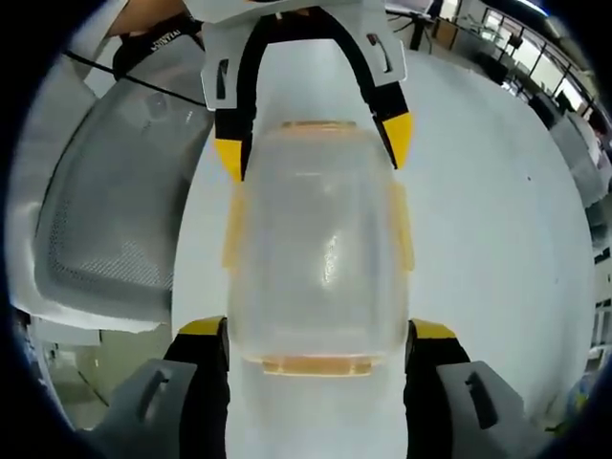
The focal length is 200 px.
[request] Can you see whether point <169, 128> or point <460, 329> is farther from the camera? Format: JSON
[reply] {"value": "point <169, 128>"}
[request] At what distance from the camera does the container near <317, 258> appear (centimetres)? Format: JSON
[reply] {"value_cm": 16.5}
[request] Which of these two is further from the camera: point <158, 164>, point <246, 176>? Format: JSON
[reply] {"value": "point <158, 164>"}
